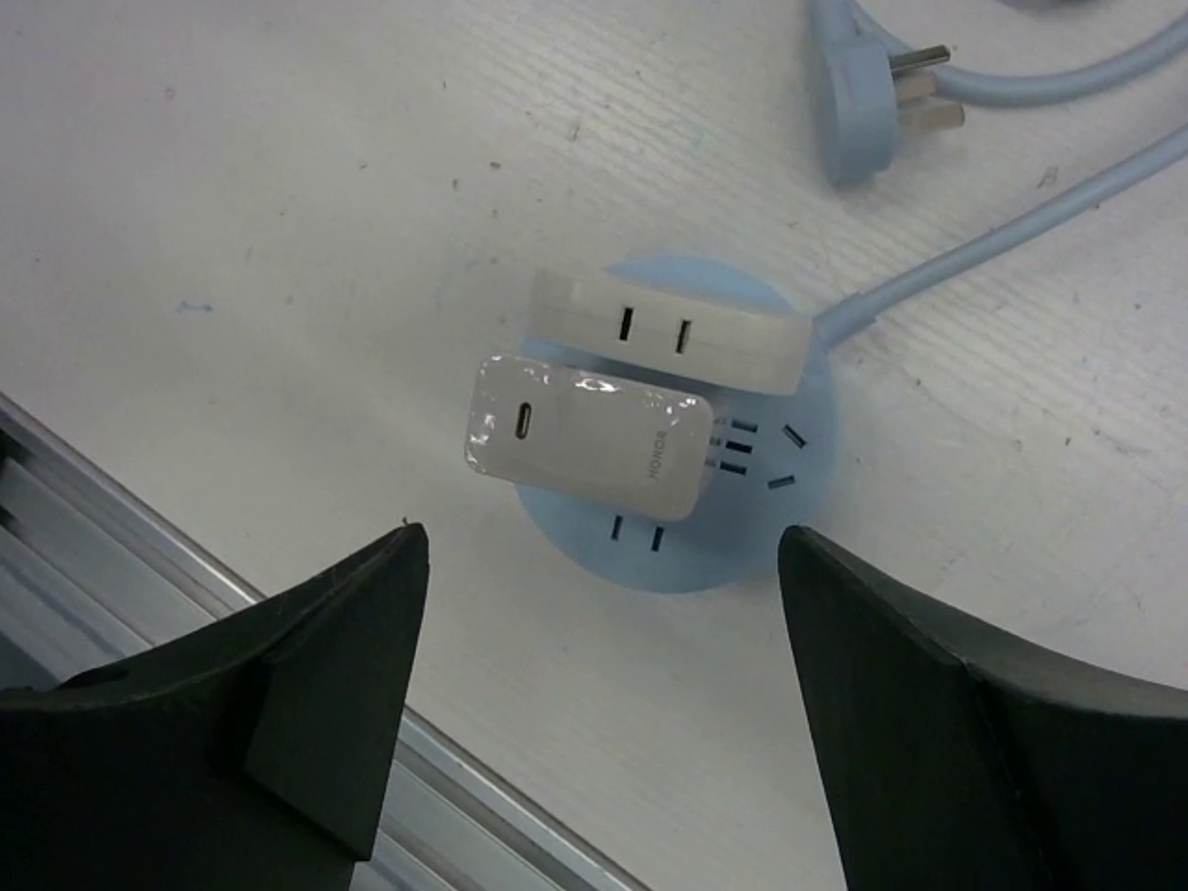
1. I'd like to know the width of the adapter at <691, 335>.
The adapter at <691, 335>: about 17 mm.
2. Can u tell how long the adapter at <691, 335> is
60 mm.
